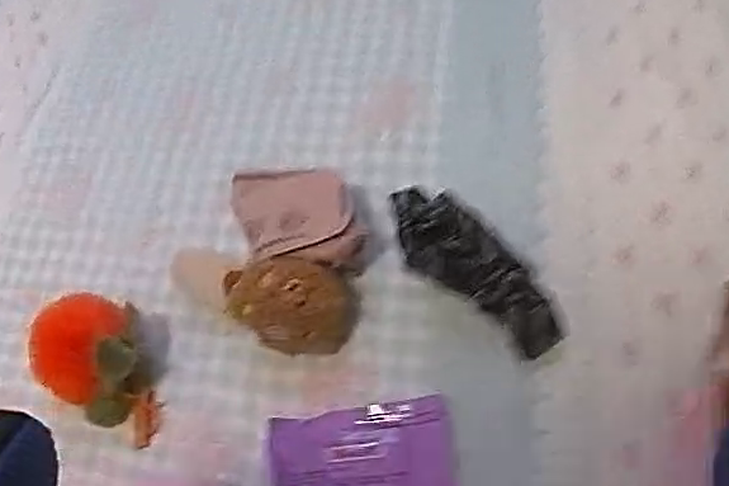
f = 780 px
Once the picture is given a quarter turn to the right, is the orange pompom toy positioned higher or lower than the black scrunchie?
higher

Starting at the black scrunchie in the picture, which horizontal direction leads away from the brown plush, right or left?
right

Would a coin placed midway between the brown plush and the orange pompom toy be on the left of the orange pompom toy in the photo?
no

